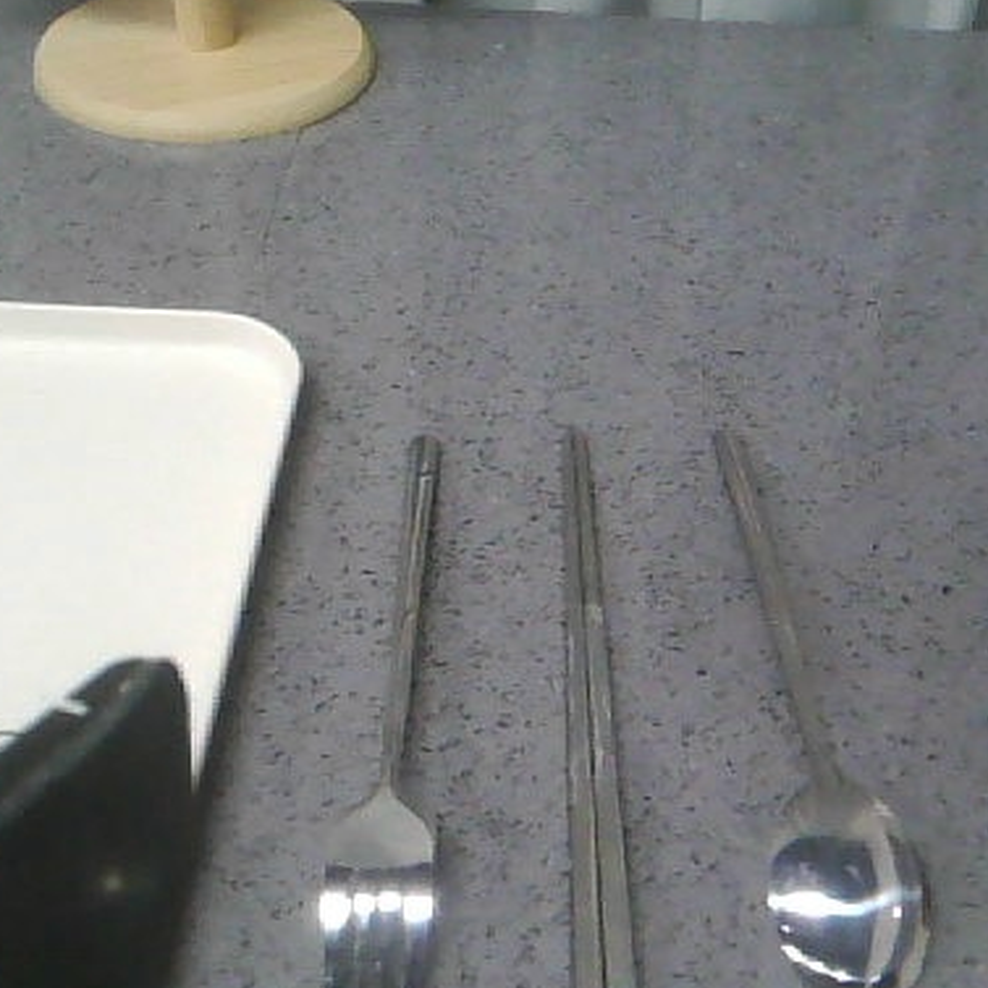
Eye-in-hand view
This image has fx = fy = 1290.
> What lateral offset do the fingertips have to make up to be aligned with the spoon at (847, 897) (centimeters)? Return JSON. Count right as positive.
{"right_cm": 5.7}
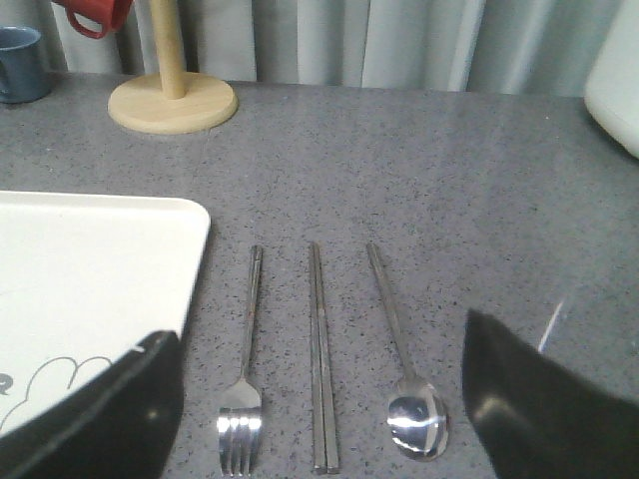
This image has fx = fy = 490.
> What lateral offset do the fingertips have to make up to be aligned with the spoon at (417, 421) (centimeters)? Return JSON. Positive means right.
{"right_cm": 5.7}
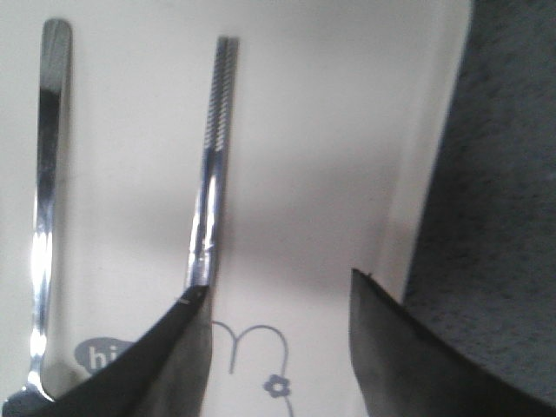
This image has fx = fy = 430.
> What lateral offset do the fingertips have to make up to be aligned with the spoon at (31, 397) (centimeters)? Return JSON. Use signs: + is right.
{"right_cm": -9.7}
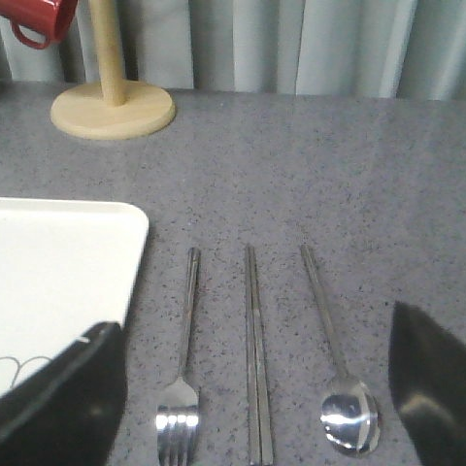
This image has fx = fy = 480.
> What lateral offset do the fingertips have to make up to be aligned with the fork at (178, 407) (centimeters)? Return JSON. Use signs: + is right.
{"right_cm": -4.8}
